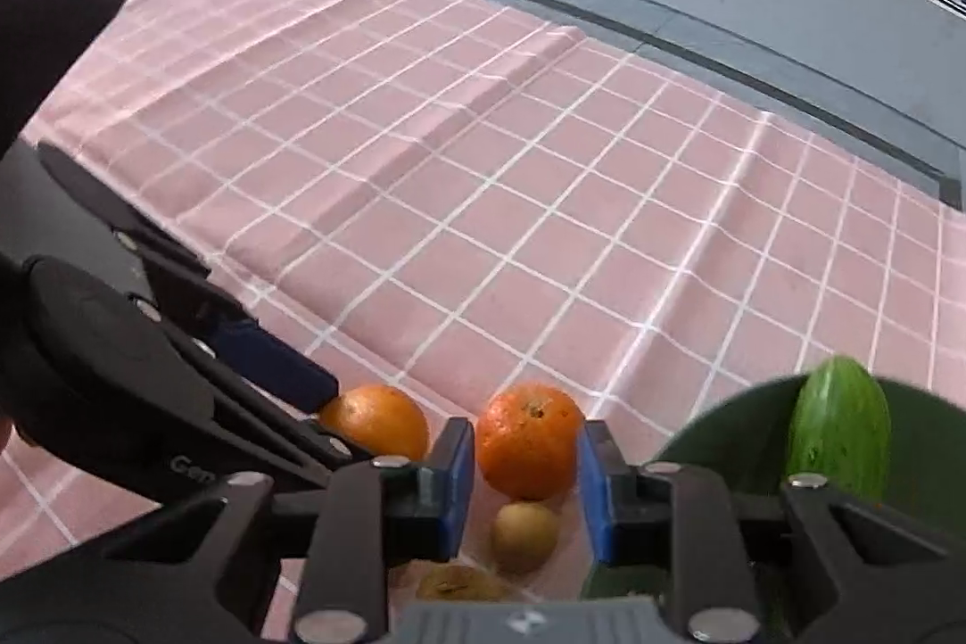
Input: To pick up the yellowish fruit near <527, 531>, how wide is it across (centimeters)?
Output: 2.4 cm
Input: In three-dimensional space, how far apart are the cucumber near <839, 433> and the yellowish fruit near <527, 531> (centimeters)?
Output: 10.9 cm
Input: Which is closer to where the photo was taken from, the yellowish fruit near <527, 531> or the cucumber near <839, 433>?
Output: the cucumber
